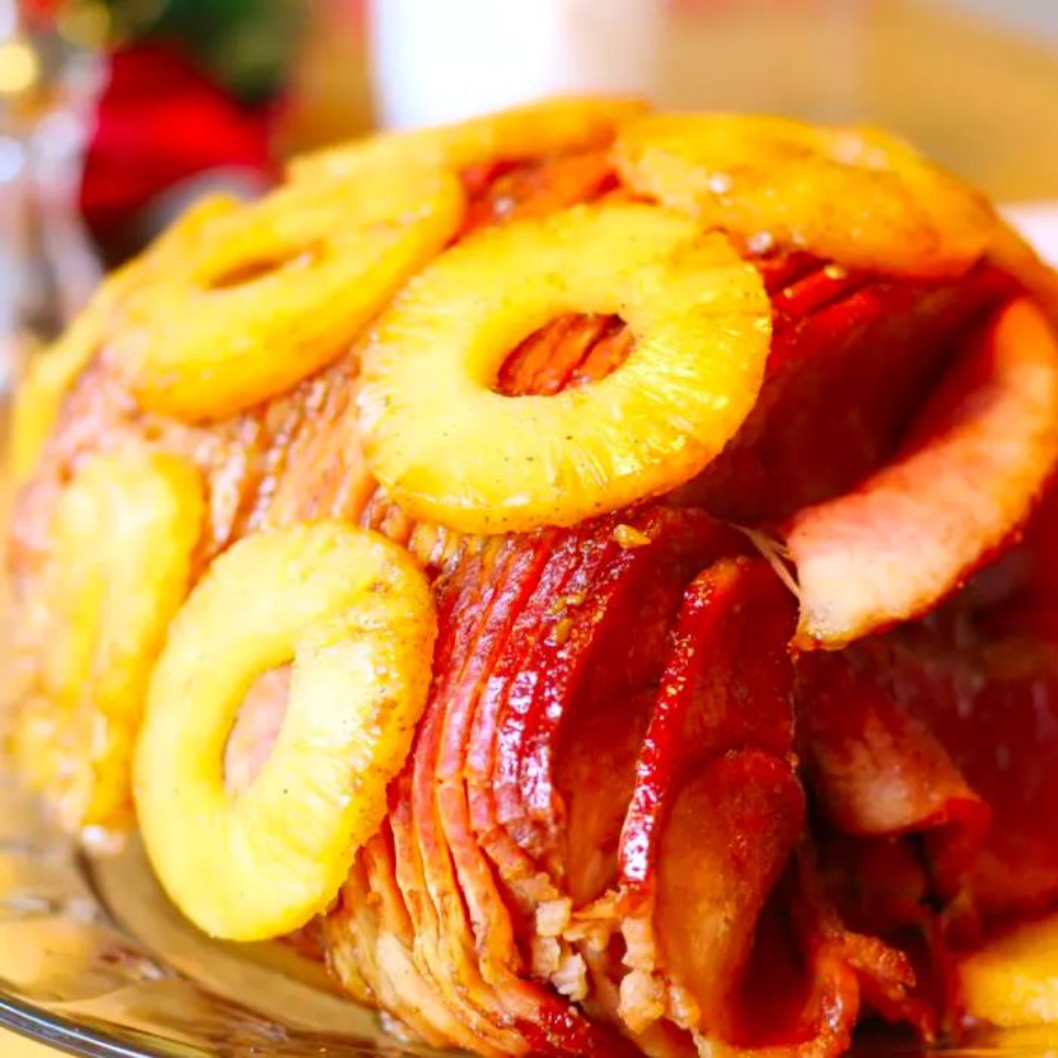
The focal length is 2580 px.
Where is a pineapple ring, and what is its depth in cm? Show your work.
Location: (318, 736)
Edge pixels: (209, 933), (351, 528)
Size in the image = √((351 - 209)² + (933 - 528)²) = 429 px
True size ≈ 8.2 cm
Distance from the camera = focal length × true size / size in the image = 2580 × 8.2 / 429 = 49.3 cm
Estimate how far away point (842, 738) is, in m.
0.504
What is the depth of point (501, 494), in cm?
47.0
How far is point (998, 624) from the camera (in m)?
0.556
